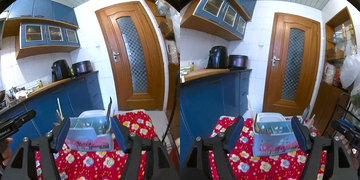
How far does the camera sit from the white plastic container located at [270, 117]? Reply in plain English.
Estimated at 43.6 centimetres.
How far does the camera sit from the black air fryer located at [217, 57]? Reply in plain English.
Estimated at 77.1 centimetres.
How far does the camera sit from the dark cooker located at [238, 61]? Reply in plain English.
Estimated at 111.2 centimetres.
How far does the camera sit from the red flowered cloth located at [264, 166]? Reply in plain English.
Estimated at 20.3 centimetres.
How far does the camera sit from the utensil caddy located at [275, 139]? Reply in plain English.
Estimated at 22.9 centimetres.
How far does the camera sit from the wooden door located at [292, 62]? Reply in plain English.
Estimated at 132.7 centimetres.
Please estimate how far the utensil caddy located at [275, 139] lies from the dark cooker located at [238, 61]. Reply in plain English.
114.2 centimetres
